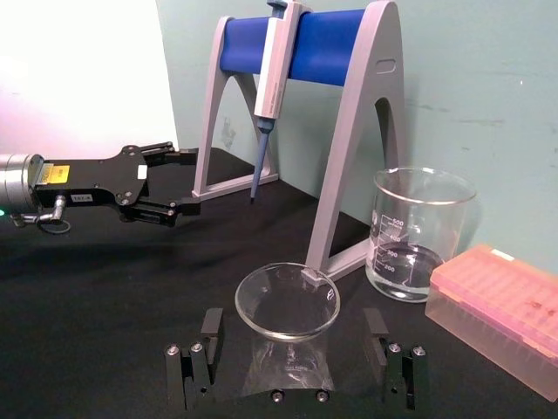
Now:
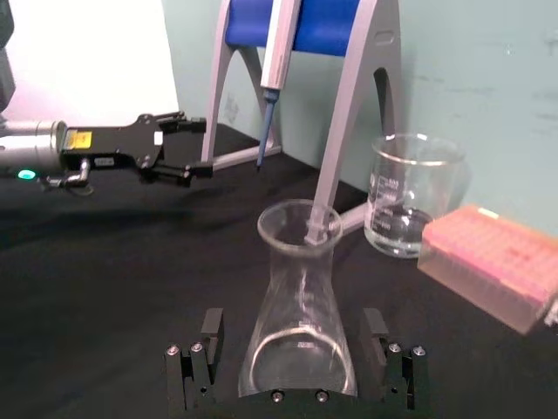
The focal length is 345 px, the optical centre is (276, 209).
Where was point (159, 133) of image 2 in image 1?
[144, 167]
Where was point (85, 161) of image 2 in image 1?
[59, 198]
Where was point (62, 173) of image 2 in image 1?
[35, 210]
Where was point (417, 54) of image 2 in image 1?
[420, 83]
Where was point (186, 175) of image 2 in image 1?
[170, 212]
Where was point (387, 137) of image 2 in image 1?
[390, 170]
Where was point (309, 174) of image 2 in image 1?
[308, 203]
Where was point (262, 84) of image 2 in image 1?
[256, 113]
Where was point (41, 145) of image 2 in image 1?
[11, 181]
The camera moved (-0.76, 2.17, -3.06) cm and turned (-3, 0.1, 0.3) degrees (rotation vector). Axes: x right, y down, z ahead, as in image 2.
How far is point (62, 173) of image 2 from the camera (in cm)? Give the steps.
In image 1: (35, 210)
Lens distortion: small
Corrected for the turn = (35, 210) rotated by (3, -0.1, -0.3) degrees = (34, 193)
Shift in x = 34 − 62 = -28 px
Pixels from centre = 34 − 276 = -242 px
Depth = (focal length × move right − pixels from centre × move ahead) ÷ shift = (345 × (-0.76) − (-242) × (-3.06)) ÷ (-28) = (-262.2 − 740.52) ÷ (-28) = -1002.72 ÷ (-28) = 35.8 cm
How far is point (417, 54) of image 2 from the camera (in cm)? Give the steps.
In image 1: (420, 83)
Lens distortion: small
Corrected for the turn = (420, 83) rotated by (3, -0.1, -0.3) degrees = (422, 61)
Shift in y = 61 − 54 = 7 px, too small to triangulate
Estimated depth ≈ 39.8 cm
